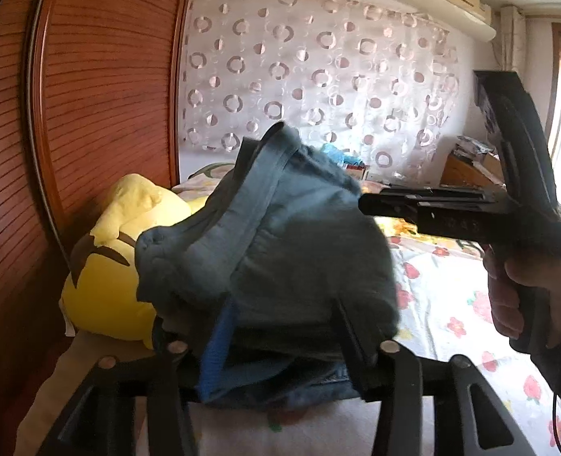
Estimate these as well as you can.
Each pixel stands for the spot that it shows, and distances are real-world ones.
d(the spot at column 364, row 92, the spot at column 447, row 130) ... 84.0 cm.
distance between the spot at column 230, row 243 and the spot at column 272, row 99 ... 187.1 cm.
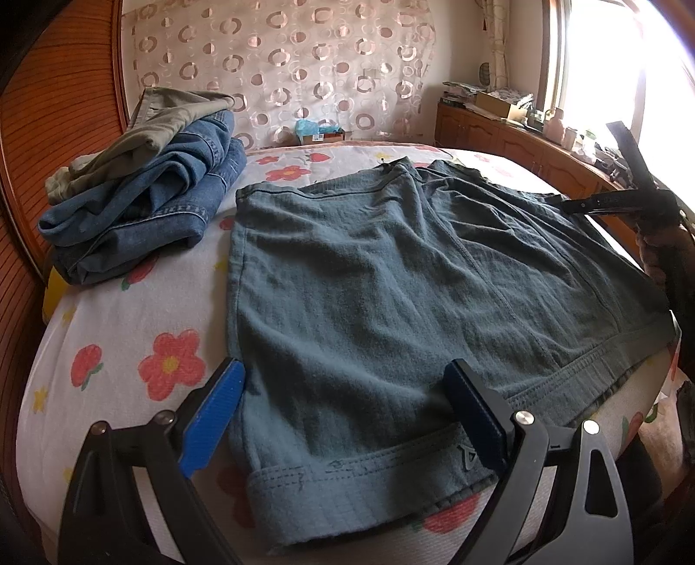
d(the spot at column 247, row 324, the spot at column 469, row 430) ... 11.0 cm.
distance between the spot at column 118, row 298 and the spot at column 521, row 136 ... 180.6 cm.
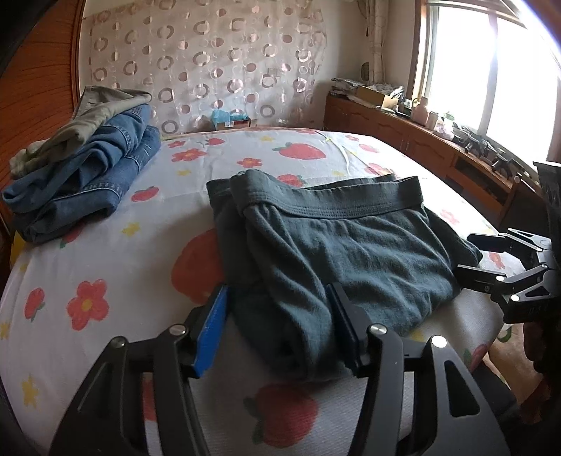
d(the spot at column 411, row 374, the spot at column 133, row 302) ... 18.0 cm.
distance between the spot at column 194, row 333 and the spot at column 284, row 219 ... 9.1 cm.
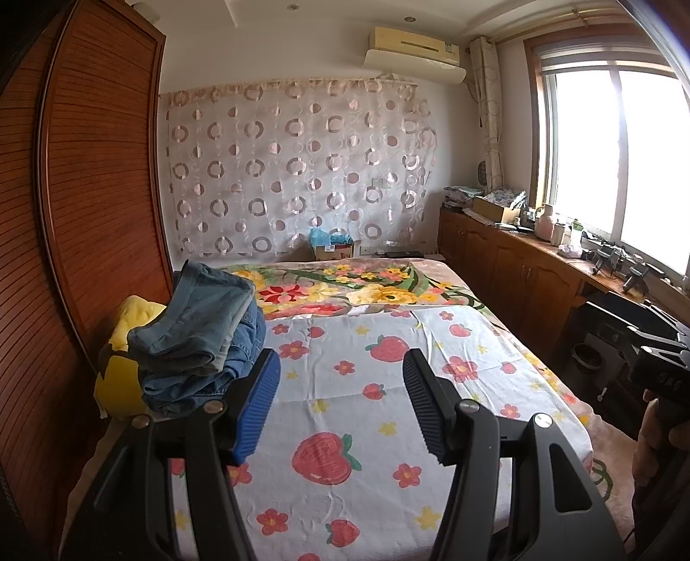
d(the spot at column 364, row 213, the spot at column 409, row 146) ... 71.1 cm.
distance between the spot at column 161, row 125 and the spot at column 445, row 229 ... 267.0 cm.
